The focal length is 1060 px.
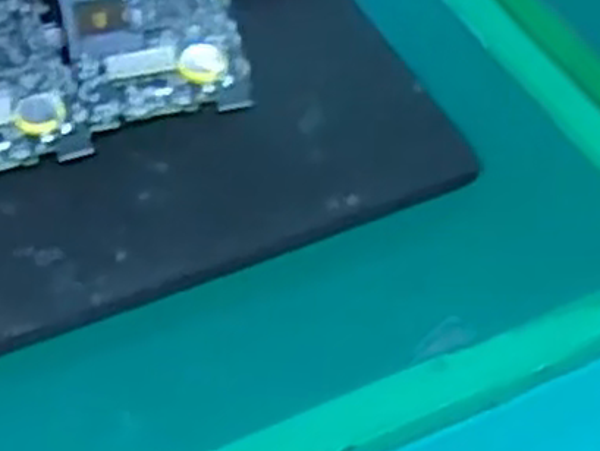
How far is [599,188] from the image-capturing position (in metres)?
0.447

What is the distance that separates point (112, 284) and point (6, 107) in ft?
0.319

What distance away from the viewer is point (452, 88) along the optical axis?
1.526ft

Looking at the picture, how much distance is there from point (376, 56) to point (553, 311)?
13.8cm

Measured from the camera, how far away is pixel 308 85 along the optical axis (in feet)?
1.515

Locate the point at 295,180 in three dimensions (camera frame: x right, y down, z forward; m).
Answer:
(-0.002, -0.018, 0.434)

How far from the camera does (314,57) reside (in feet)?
1.544

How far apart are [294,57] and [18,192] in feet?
0.446

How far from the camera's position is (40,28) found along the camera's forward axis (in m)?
0.469

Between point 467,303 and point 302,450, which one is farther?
point 467,303

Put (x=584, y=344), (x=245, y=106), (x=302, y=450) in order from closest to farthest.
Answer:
(x=302, y=450) < (x=584, y=344) < (x=245, y=106)

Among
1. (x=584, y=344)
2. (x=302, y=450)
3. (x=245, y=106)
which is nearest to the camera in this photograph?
(x=302, y=450)

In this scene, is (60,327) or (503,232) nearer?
(60,327)

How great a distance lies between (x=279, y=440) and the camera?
37.4cm

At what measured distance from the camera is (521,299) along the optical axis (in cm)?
41.6

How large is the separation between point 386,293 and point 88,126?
0.139 meters

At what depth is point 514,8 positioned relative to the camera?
1.684 ft

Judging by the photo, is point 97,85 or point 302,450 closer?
point 302,450

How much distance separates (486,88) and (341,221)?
9.5cm

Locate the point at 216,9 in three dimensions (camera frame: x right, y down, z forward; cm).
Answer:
(-3.8, -9.8, 48.3)

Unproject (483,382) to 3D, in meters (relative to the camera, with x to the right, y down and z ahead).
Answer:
(0.066, 0.058, 0.394)

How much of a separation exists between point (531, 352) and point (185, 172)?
0.151 metres

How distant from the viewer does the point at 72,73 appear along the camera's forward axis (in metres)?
0.450
